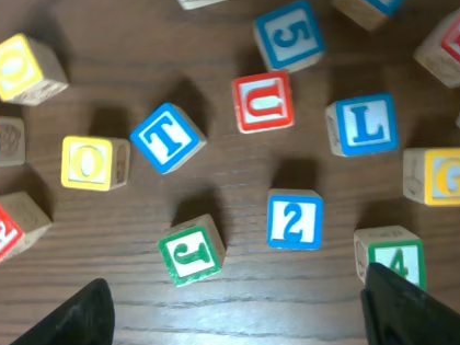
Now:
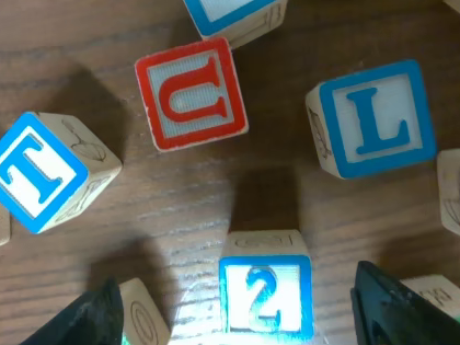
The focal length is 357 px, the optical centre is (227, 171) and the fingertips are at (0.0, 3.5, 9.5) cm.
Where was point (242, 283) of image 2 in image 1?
[281, 212]
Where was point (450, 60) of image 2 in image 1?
[415, 93]
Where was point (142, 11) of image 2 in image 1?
[230, 48]
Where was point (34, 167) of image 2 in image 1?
[166, 134]
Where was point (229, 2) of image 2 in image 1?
[290, 52]
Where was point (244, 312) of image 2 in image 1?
[281, 230]
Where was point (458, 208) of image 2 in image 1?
[411, 182]
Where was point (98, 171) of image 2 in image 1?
[201, 141]
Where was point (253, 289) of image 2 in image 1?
[288, 216]
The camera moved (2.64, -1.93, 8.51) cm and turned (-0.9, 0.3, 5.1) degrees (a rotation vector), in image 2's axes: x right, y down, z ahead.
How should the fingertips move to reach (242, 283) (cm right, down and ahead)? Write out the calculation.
In image 1: (281, 212)
Lens distortion: small
With the camera's turn undone = (281, 212) rotated by (0.9, -0.3, -5.1) degrees = (282, 201)
Parallax in y = 201 − 283 = -82 px
Pixels from centre = 201 − 171 = 30 px
Depth = (focal length × move down − pixels from centre × move ahead) ÷ parallax = (357 × (-1.93) − 30 × 8.51) ÷ (-82) = (-689.01 − 255.3) ÷ (-82) = -944.31 ÷ (-82) = 11.5 cm
Right of the camera = (x − centre x) × depth ÷ focal length = (242 − 227) × 11.5 ÷ 357 = 0.5 cm
Down from the camera = (y − centre y) × depth ÷ focal length = (283 − 171) × 11.5 ÷ 357 = 3.6 cm
Offset = (right, down, depth) − fingertips = (0.5, 3.6, 11.5) − (0.0, 3.5, 9.5) = (0.5, 0.1, 2.0) cm
Would closing now pinch that exact spot? no
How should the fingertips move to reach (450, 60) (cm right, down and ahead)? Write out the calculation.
In image 1: (415, 93)
Lens distortion: small
With the camera's turn undone = (415, 93) rotated by (0.9, -0.3, -5.1) degrees = (405, 71)
Parallax in x = 405 − 450 = -45 px
Pixels from centre = 405 − 227 = 178 px
Depth = (focal length × move right − pixels from centre × move ahead) ÷ parallax = (357 × 2.64 − 178 × 8.51) ÷ (-45) = (942.48 − 1514.78) ÷ (-45) = -572.3 ÷ (-45) = 12.7 cm
Right of the camera ≈ 8.1 cm
Down from the camera ≈ -4.0 cm
Offset = (right, down, depth) − fingertips = (8.1, -4.0, 12.7) − (0.0, 3.5, 9.5) = (8.1, -7.5, 3.2) cm
Would closing now pinch that exact spot? no
